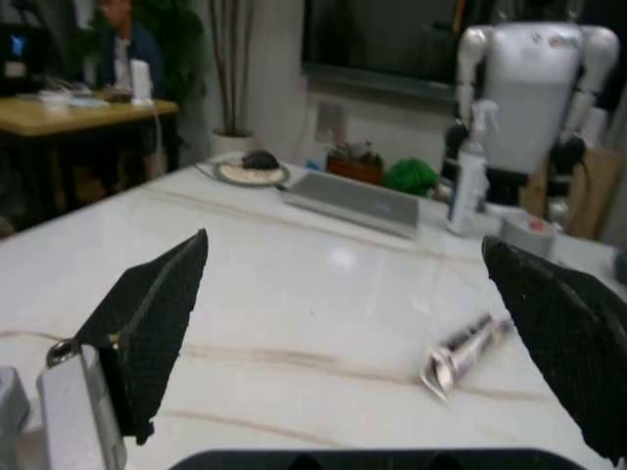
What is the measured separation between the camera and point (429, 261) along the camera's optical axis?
596 mm

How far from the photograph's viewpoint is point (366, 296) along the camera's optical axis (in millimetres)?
489

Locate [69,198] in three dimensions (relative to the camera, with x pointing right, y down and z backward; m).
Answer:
(-1.733, -0.213, -2.252)

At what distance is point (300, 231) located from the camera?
2.095ft

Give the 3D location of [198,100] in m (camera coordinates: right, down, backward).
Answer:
(-1.057, -0.969, -2.973)

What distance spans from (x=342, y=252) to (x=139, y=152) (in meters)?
2.20

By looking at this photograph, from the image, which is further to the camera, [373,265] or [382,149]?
[382,149]

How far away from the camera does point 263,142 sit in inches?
108.79

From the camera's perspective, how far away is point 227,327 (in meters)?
0.40

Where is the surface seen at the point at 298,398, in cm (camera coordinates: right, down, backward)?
(-1.3, 12.6, -33.4)

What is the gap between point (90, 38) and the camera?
2344 millimetres

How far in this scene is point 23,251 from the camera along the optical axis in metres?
0.48

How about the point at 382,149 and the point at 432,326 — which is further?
the point at 382,149

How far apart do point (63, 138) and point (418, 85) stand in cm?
201.3

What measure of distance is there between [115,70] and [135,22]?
0.30 m

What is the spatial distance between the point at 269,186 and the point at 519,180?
672 millimetres

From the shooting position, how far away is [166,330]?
0.292 feet

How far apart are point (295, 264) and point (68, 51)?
2.90m

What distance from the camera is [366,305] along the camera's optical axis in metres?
0.47

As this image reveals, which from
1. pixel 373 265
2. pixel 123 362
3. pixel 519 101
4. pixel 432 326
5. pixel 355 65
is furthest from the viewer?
pixel 355 65

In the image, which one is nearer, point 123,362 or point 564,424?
point 123,362

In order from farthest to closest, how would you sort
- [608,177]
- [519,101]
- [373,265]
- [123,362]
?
[608,177]
[519,101]
[373,265]
[123,362]

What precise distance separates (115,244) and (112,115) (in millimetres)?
1126
